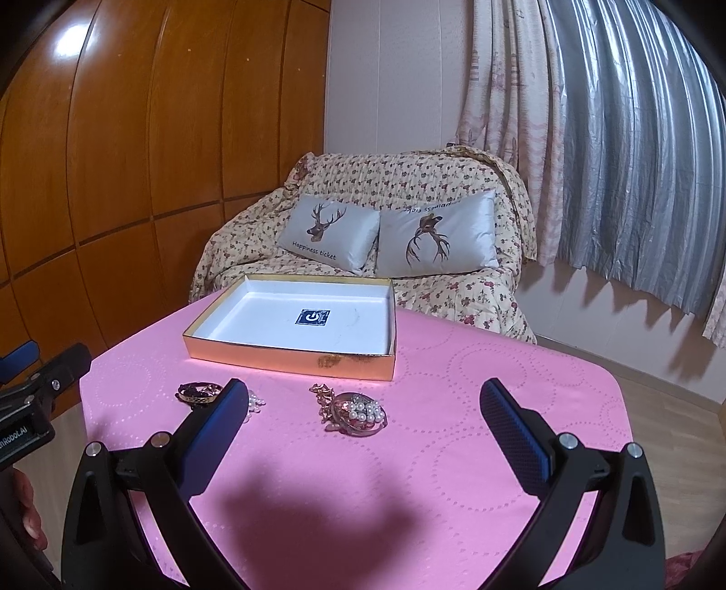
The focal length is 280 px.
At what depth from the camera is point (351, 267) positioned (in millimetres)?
1055

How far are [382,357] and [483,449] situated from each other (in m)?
0.149

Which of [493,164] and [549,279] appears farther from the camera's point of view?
[549,279]

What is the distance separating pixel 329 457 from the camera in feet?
0.735

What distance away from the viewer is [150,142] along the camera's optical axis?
642 millimetres

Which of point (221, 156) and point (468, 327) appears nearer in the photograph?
point (468, 327)

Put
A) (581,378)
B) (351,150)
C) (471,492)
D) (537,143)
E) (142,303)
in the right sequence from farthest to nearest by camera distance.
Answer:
(351,150) > (142,303) > (537,143) > (581,378) > (471,492)

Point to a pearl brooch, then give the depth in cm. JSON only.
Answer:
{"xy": [362, 412], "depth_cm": 25.3}

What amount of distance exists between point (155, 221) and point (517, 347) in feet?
3.735

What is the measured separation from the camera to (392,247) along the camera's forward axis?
3.152 ft

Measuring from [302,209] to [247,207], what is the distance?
0.827 ft

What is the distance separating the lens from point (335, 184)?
3.790 feet

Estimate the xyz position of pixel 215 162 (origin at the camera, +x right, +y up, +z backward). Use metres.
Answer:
(-0.586, 0.581, -0.898)

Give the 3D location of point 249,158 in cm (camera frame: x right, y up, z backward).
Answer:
(-48.6, 64.7, -102.0)

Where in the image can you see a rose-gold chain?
(323, 400)

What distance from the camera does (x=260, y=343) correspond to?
0.369 metres

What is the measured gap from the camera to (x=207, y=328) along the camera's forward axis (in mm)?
373

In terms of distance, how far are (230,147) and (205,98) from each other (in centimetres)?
25.8

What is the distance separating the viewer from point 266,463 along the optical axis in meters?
0.212
